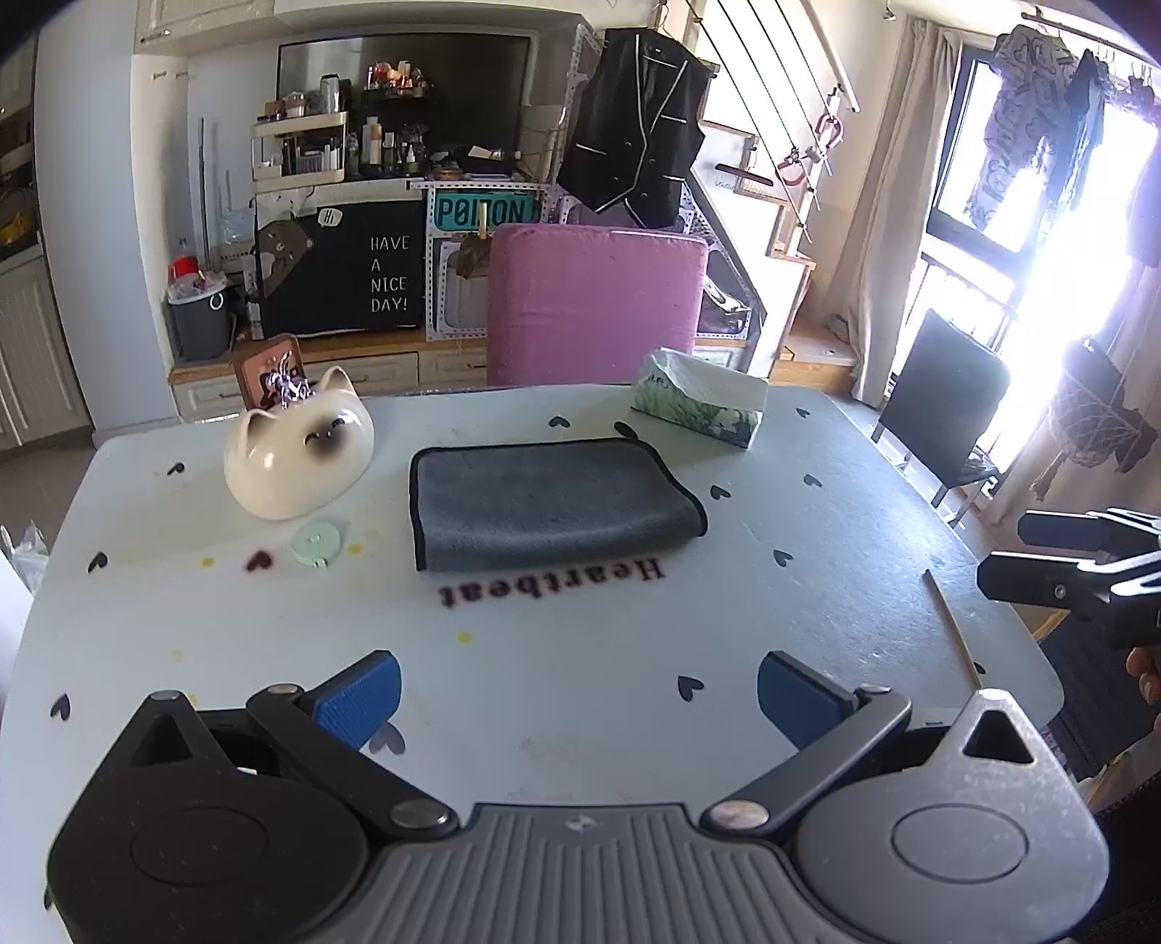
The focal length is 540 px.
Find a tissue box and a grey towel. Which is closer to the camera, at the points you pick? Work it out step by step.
Tissue box: at (698, 404), depth ≈ 68.7 cm
Grey towel: at (548, 505), depth ≈ 56.6 cm
Depths: 56.6 < 68.7
Closer: grey towel
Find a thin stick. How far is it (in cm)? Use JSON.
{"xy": [954, 626], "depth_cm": 53.0}
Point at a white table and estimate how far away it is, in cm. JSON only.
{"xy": [581, 668], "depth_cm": 44.3}
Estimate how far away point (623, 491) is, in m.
0.595
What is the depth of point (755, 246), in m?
1.890
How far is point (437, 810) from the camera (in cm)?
6.1
